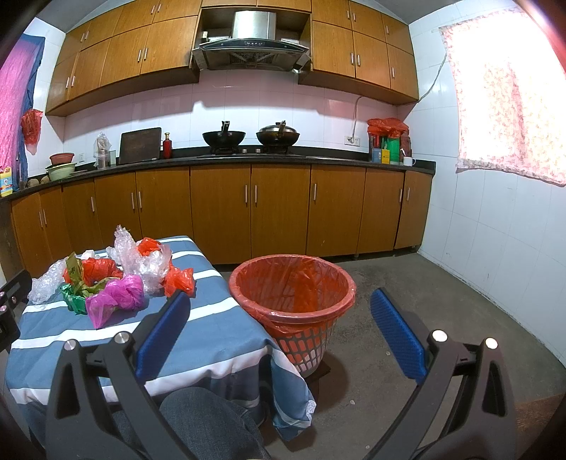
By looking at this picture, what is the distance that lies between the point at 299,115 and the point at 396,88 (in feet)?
3.067

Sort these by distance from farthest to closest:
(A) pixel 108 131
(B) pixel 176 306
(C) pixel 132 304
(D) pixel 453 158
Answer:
1. (A) pixel 108 131
2. (D) pixel 453 158
3. (C) pixel 132 304
4. (B) pixel 176 306

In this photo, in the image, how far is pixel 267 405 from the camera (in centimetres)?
35.1

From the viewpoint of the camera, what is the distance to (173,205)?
1243 mm

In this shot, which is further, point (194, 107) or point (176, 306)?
point (194, 107)

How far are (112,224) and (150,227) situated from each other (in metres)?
0.320

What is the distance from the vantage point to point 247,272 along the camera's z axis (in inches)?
21.08

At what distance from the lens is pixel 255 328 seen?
33.2 centimetres

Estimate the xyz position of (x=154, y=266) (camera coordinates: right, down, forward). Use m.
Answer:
(-0.251, 0.070, 0.372)

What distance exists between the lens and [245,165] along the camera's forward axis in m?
1.257

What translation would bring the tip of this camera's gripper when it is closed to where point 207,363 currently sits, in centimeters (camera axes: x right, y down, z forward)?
(-10.6, 15.2, 12.4)

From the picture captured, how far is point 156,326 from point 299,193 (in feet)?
4.398

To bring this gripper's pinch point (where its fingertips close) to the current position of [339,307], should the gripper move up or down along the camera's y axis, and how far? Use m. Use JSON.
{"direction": "down", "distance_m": 0.105}

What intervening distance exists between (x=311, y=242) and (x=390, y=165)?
828mm

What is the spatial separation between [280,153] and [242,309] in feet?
4.438

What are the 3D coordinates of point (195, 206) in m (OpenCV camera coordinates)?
(-0.538, -0.155, 1.273)

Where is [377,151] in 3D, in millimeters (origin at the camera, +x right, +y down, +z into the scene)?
(872, -718, 1748)

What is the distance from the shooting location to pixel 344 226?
4.965 ft

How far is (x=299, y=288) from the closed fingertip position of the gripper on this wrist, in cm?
50.1

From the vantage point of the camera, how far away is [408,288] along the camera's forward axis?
4.063 ft

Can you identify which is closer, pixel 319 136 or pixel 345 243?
pixel 345 243

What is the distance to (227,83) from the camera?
152.2cm

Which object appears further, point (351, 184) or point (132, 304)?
point (351, 184)

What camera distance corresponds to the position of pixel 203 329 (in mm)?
315

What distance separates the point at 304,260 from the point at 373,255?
1.334 meters

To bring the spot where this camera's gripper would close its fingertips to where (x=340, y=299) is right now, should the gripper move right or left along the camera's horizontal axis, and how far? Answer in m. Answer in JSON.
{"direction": "right", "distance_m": 0.139}

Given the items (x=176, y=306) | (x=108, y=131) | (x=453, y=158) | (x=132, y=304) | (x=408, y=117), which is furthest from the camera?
(x=408, y=117)
